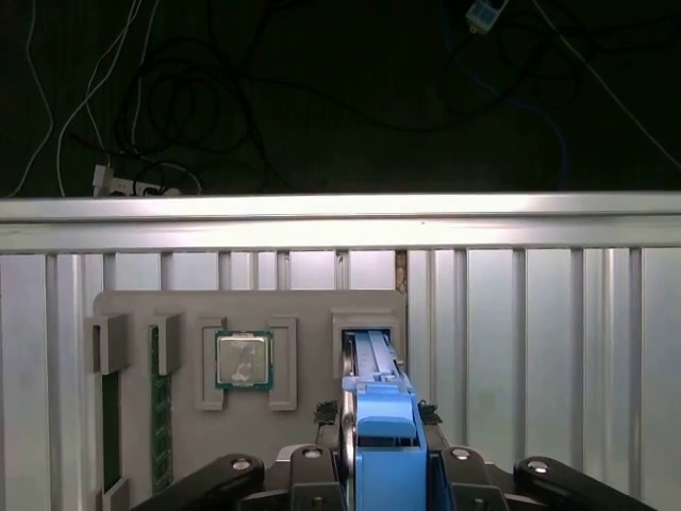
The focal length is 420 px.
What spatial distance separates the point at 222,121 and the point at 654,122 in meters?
1.141

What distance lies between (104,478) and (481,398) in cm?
24.9

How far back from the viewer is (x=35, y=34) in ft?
3.651

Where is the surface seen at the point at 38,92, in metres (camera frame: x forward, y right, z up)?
(1.113, -0.807, 0.451)

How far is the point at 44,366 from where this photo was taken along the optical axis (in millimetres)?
283

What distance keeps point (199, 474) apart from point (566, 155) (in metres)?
1.230

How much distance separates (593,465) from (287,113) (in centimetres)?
101.3

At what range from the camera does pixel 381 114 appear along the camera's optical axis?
1.093 m

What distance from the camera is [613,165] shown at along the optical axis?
1.106 metres

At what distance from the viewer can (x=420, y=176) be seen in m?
1.100

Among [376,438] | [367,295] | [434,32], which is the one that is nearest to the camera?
[376,438]

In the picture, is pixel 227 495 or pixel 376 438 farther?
pixel 376 438

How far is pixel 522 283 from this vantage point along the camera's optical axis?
282 millimetres

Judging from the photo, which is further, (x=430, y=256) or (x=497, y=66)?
(x=497, y=66)

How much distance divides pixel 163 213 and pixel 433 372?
0.211 m

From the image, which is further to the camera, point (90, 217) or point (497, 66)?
point (497, 66)

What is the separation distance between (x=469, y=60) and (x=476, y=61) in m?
0.017

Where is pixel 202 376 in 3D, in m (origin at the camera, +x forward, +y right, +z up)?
(0.267, -0.088, -0.074)

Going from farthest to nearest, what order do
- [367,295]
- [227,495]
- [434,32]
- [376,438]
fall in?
1. [434,32]
2. [367,295]
3. [376,438]
4. [227,495]

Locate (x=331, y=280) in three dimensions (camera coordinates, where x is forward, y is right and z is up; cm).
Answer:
(28.1, -0.6, -1.3)

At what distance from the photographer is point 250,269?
0.282 metres

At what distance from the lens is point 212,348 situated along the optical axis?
26.6cm

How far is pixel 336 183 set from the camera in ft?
3.603
